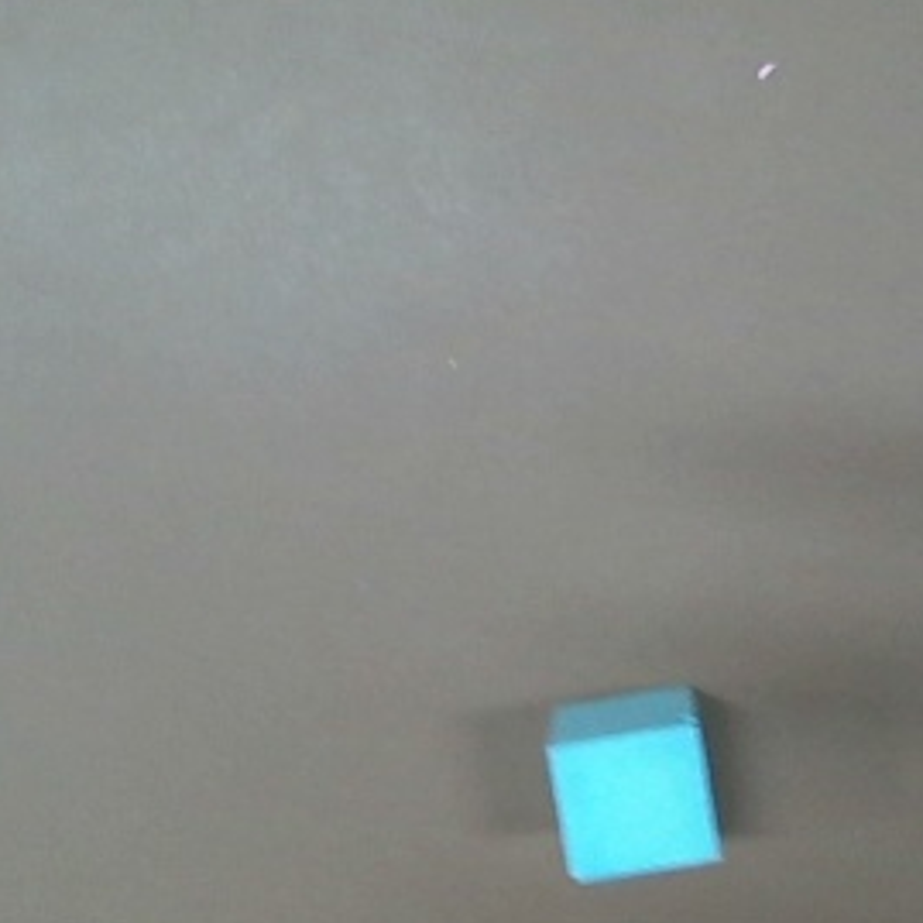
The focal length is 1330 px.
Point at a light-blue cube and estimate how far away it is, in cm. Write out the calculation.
Position in the image: (629, 756)
Opposite edges: (619, 699), (645, 872)
Span in the image = sqrt((645 - 619)**2 + (872 - 699)**2) = 175 px
Real span ~ 7.3 cm
Distance = focal length * real span / span in the image = 1330 * 7.3 / 175 = 55.5 cm
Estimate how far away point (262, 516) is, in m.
0.594
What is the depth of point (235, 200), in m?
0.573
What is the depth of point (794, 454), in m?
0.584
